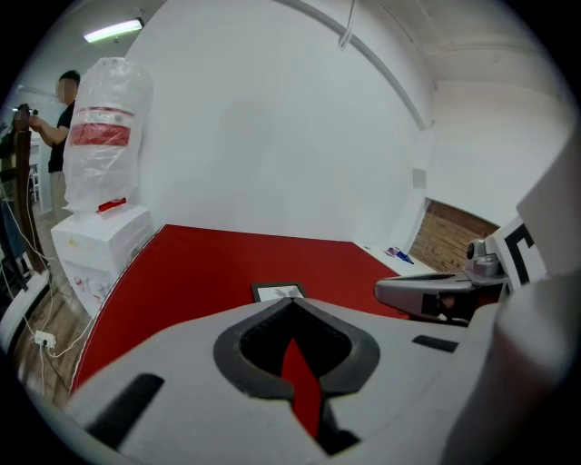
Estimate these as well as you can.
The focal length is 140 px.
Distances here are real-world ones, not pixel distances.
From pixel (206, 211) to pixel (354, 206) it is 87.9 cm.
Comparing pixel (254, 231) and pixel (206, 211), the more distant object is pixel (254, 231).
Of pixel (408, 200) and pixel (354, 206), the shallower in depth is pixel (354, 206).
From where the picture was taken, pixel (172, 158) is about 40.7 cm away.
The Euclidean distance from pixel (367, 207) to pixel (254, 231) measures 81.6 cm.
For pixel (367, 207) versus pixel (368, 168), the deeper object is pixel (367, 207).
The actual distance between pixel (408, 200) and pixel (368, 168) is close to 84.3 cm.
